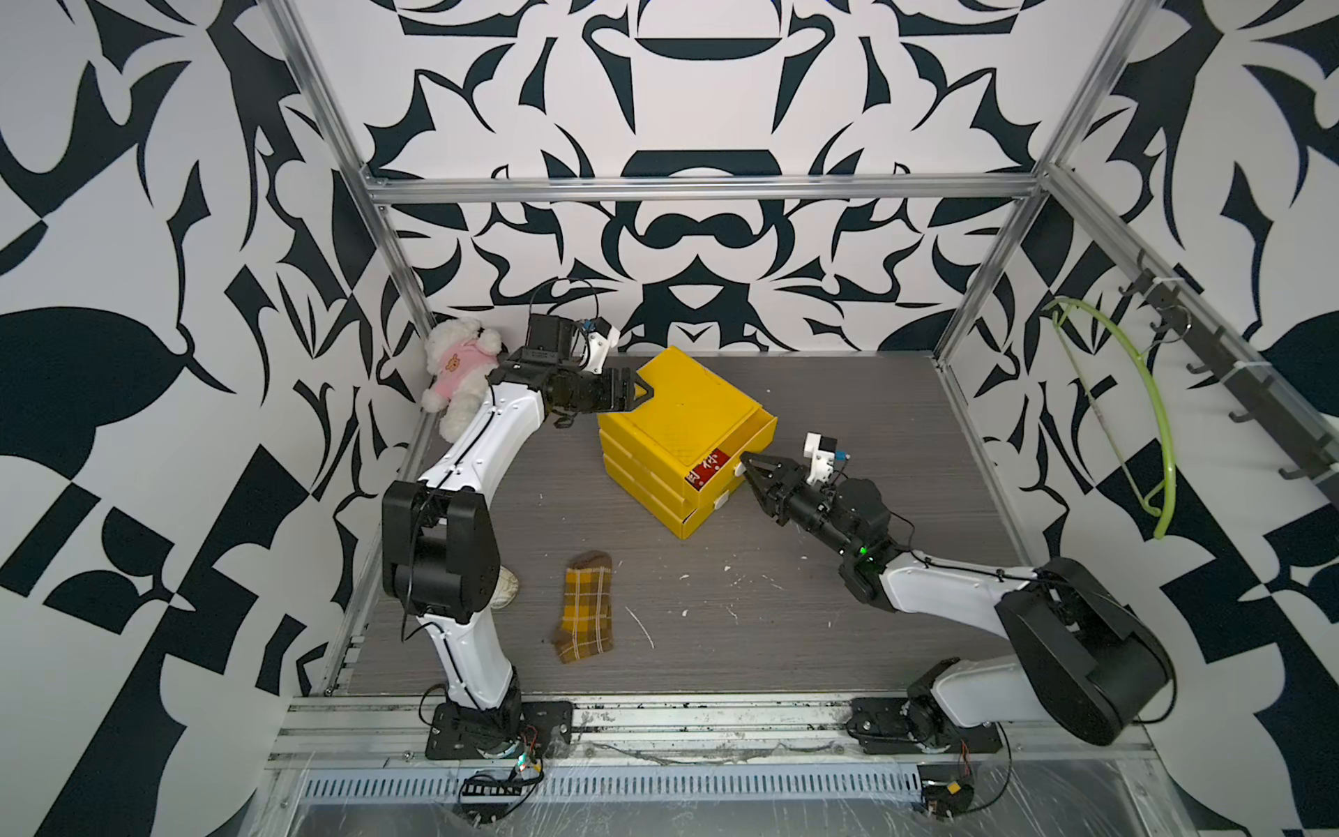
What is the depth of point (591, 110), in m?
0.857
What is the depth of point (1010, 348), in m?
1.046
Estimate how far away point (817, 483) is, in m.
0.786
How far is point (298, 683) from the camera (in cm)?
79.6
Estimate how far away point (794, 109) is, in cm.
86.1
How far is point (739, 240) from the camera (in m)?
1.048
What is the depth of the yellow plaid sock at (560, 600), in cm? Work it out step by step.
Endpoints: (554, 642), (566, 559)
Physical size: about 13.1 cm
Apparent size = sqrt((566 - 554)^2 + (642 - 559)^2) = 84 px
Focal length: about 530 px
Depth = focal length * physical size / apparent size = 530 * 13.1 / 84 = 82.7 cm
